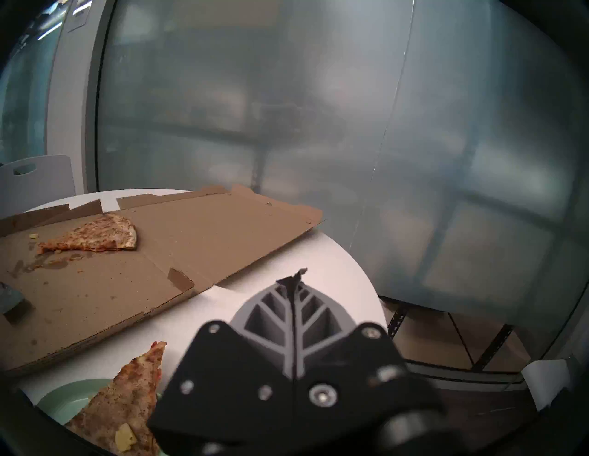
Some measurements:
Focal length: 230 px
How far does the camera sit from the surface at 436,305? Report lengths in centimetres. 87.9 centimetres
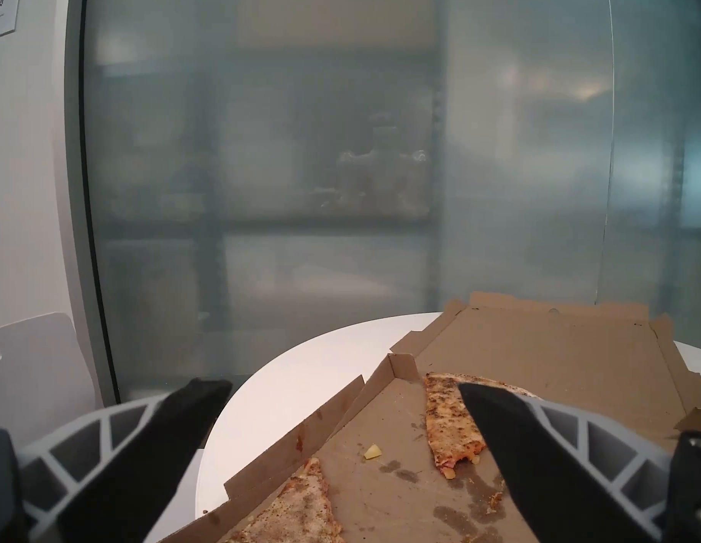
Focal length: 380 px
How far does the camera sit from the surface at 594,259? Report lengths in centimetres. 97.2 centimetres
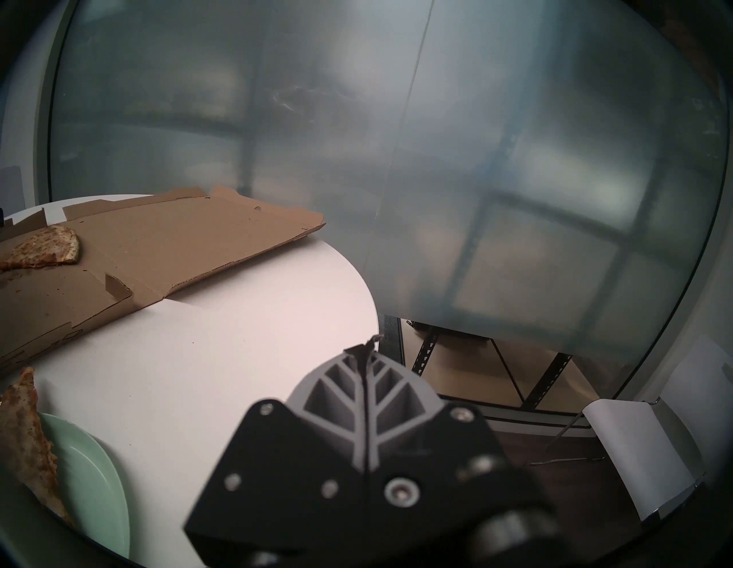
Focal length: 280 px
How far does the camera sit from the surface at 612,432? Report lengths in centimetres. 69.6 centimetres
